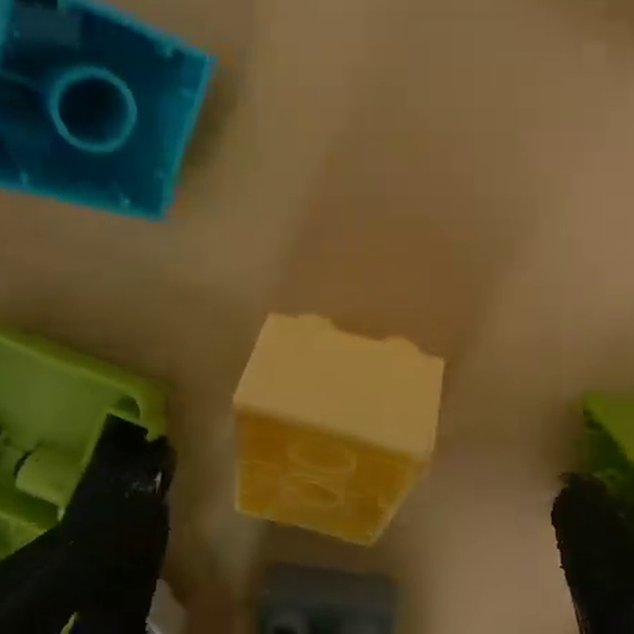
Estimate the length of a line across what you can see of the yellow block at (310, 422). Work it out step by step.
Actual span: about 3.3 cm
Edges: (232, 401), (429, 456)
Apparent span = sqrt((429 - 232)^2 + (456 - 401)^2) = 205 px
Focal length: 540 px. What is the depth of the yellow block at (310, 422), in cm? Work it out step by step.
Distance = focal length * actual span / apparent span = 540 * 3.3 / 205 = 8.7 cm
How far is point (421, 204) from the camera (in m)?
0.109
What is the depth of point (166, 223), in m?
0.115
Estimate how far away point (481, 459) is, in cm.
12.2
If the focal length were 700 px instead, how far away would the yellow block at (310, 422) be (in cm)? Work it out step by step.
Distance = focal length * actual span / apparent span = 700 * 3.3 / 205 = 11.3 cm
